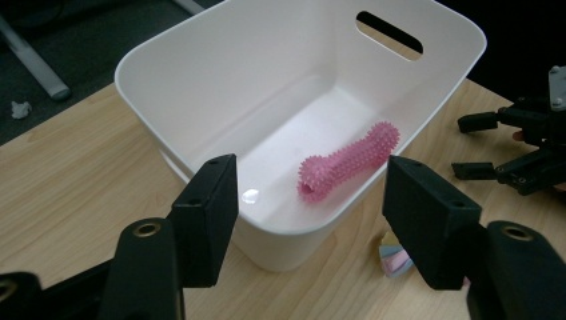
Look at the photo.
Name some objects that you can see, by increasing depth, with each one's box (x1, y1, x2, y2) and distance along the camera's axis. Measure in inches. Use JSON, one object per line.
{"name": "small pastel striped object", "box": [379, 232, 414, 277], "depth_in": 10.0}
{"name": "pink spiky dog toy", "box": [298, 121, 399, 203], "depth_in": 10.4}
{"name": "white plastic bin", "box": [115, 0, 486, 271], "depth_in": 14.2}
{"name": "crumpled white paper", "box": [12, 101, 32, 119], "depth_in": 44.4}

